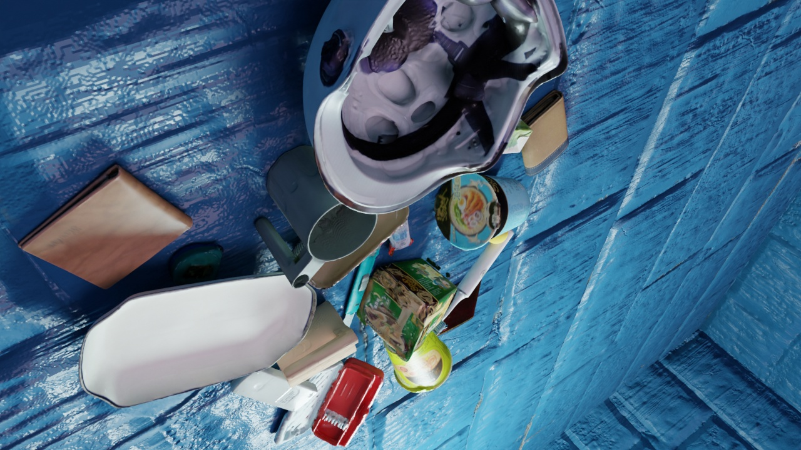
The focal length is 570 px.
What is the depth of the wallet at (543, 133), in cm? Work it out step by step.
Edges: (557, 90), (528, 174)
Real size ≈ 13.4 cm
Size in pixels = √((557 − 528)² + (174 − 90)²) = 89 px
Depth = focal length × real size ÷ size in pixels = 570 × 13.4 ÷ 89 = 85.8 cm
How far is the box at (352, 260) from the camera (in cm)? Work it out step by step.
Edges: (315, 288), (405, 207)
Real size ≈ 14.7 cm
Size in pixels = √((405 − 315)² + (288 − 207)²) = 121 px
Depth = focal length × real size ÷ size in pixels = 570 × 14.7 ÷ 121 = 69.2 cm
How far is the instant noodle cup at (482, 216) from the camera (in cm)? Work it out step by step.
Edges: (434, 210), (529, 210)
Real size ≈ 13.9 cm
Size in pixels = 529 − 434 = 95 px
Depth = focal length × real size ÷ size in pixels = 570 × 13.9 ÷ 95 = 83.4 cm
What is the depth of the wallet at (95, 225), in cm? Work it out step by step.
Edges: (19, 245), (192, 222)
Real size ≈ 16.5 cm
Size in pixels = √((192 − 19)² + (245 − 222)²) = 175 px
Depth = focal length × real size ÷ size in pixels = 570 × 16.5 ÷ 175 = 53.7 cm
